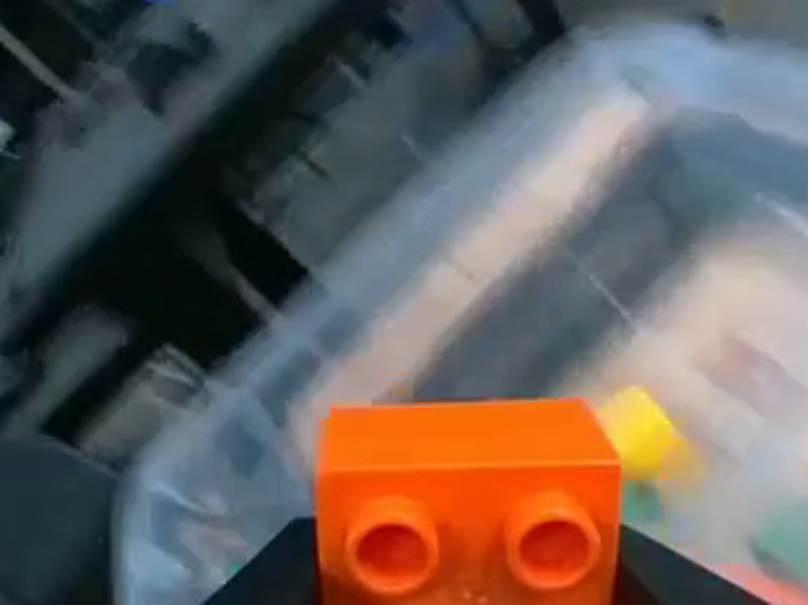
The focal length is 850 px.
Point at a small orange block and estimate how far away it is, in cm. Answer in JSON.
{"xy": [466, 489], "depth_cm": 8.8}
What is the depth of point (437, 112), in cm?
268.7
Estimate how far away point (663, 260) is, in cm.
42.8
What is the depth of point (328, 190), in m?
2.928
